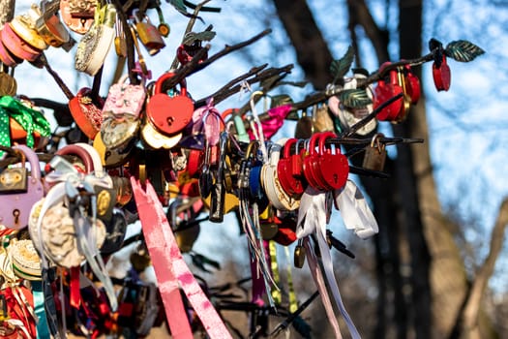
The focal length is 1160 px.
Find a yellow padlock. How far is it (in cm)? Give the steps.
Pixel: (148, 34)
Endpoints: (134, 11), (158, 51)
Size in the image = sqrt((158 - 134)^2 + (51 - 11)^2) = 47 px
Actual size ≈ 5.0 cm
Distance = focal length * actual size / size in the image = 1160 * 5.0 / 47 = 123.4 cm
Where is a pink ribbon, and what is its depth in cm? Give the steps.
Pixel: (207, 122)
Endpoints: (206, 101), (210, 144)
Size in the image = sqrt((210 - 206)^2 + (144 - 101)^2) = 43 px
Actual size ≈ 5.0 cm
Distance = focal length * actual size / size in the image = 1160 * 5.0 / 43 = 134.9 cm
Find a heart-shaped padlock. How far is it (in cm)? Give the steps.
Pixel: (275, 181)
Endpoints: (272, 144), (283, 210)
Size in the image = sqrt((283 - 272)^2 + (210 - 144)^2) = 67 px
Actual size ≈ 7.6 cm
Distance = focal length * actual size / size in the image = 1160 * 7.6 / 67 = 131.6 cm
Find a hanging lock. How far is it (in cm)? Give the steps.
Pixel: (219, 185)
Endpoints: (216, 222), (224, 132)
Size in the image = sqrt((224 - 216)^2 + (222 - 132)^2) = 90 px
Actual size ≈ 10.4 cm
Distance = focal length * actual size / size in the image = 1160 * 10.4 / 90 = 134.0 cm
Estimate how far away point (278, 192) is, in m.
1.308
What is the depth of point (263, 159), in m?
1.349
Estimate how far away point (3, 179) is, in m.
1.170
